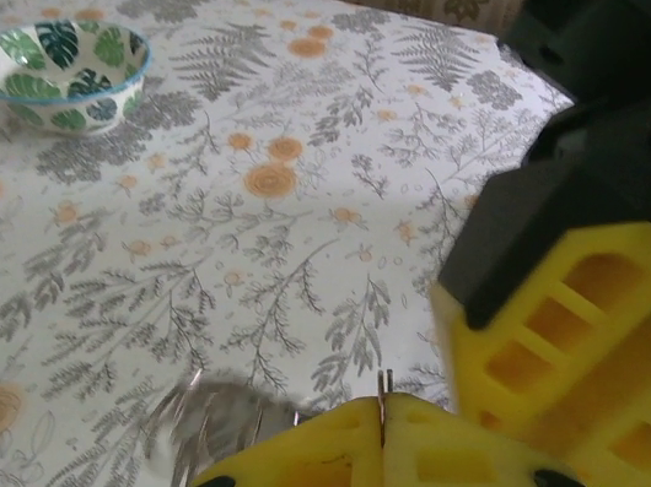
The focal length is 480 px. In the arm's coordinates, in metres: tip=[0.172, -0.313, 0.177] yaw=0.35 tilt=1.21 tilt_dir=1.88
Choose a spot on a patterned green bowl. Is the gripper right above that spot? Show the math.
Patterned green bowl: at (69, 77)
Going straight down, the gripper lands: below the image
Error right in the image ≈ -0.251 m
Error up in the image ≈ 0.344 m
Image right, in the arm's axes = (cos(yaw), sin(yaw)) = (cos(0.35), sin(0.35)) = (0.939, 0.343)
Image up, in the arm's axes = (-sin(yaw), cos(yaw)) = (-0.343, 0.939)
Move = error right × image right + error up × image up = -0.251 × (0.939, 0.343) + 0.344 × (-0.343, 0.939) = (-0.354, 0.237) m
New position = tip + move = (0.172, -0.313) + (-0.354, 0.237) = (-0.182, -0.076) m
Length of the move = √((-0.354)² + 0.237²) = 0.426 m
Lined up (within 0.02 m)? 0.426 ≥ 0.02, so no
